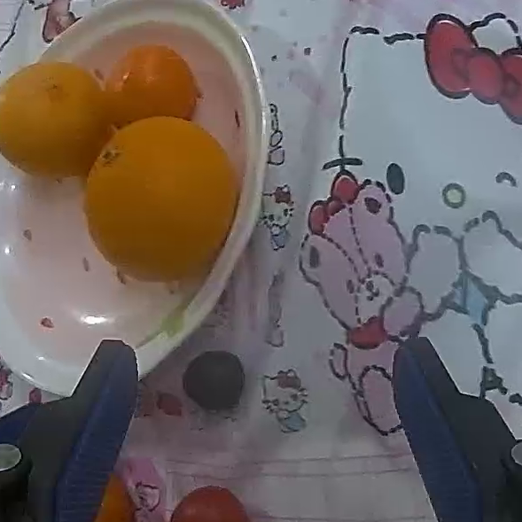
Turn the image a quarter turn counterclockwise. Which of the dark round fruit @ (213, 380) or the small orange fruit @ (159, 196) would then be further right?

the dark round fruit

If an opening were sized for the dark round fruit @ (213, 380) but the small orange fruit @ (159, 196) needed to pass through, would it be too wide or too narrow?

too narrow

